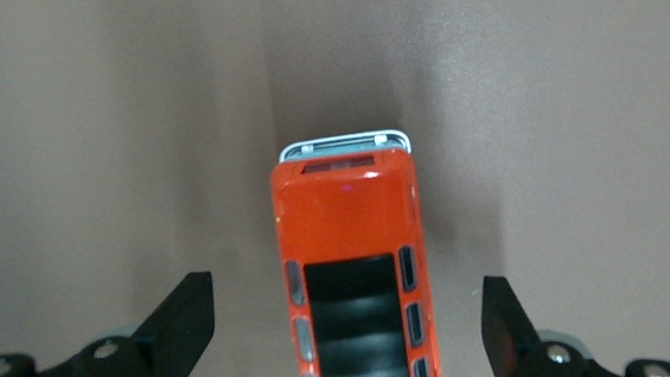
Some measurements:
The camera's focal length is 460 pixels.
Question: In the wrist view, how should the gripper be shifted to sit in line with the bus at x=353, y=285?
Answer: Approximately 0.2cm right and 1.4cm up.

